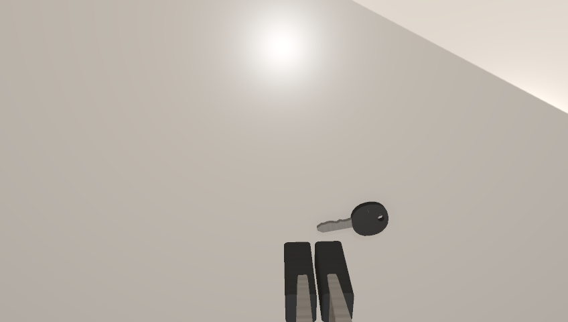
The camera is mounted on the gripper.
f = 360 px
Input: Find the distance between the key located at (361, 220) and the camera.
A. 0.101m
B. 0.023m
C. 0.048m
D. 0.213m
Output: D
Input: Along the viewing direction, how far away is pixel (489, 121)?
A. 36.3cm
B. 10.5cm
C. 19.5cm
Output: C
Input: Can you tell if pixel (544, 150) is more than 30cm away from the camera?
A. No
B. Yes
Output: A
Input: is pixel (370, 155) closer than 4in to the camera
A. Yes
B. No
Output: B
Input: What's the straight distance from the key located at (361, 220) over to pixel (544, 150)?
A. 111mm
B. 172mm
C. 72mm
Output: A
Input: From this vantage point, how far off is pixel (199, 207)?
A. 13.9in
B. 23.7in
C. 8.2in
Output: C
